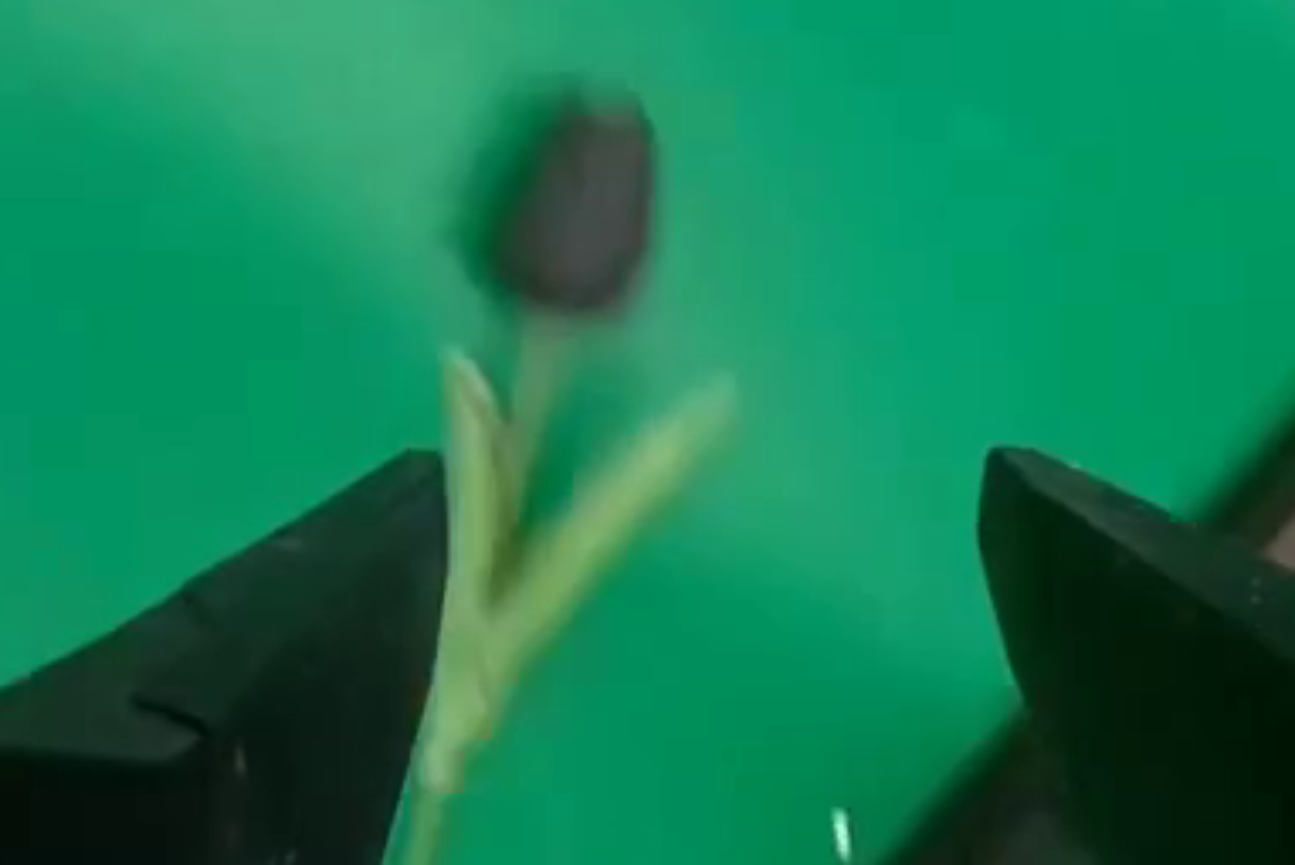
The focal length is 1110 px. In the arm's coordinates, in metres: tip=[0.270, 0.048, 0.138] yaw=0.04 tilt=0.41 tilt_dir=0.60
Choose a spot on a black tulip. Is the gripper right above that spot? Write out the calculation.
Black tulip: pixel (571, 245)
Going straight down, the gripper lands at: (440, 304)
Error right in the image ~ 0.024 m
Error up in the image ~ 0.014 m
Image right, in the arm's axes = (cos(yaw), sin(yaw)) = (cos(0.04), sin(0.04)) = (0.999, 0.040)
Image up, in the arm's axes = (-sin(yaw), cos(yaw)) = (-0.040, 0.999)
Move = error right * image right + error up * image up = 0.024 * (0.999, 0.040) + 0.014 * (-0.040, 0.999) = (0.023, 0.015) m
Goal = tip + move = (0.270, 0.048) + (0.023, 0.015) = (0.293, 0.063) m
Distance to move = sqrt(0.023**2 + 0.015**2) = 0.027 m
Lined up (within 0.02 m)? 0.027 >= 0.02, so no
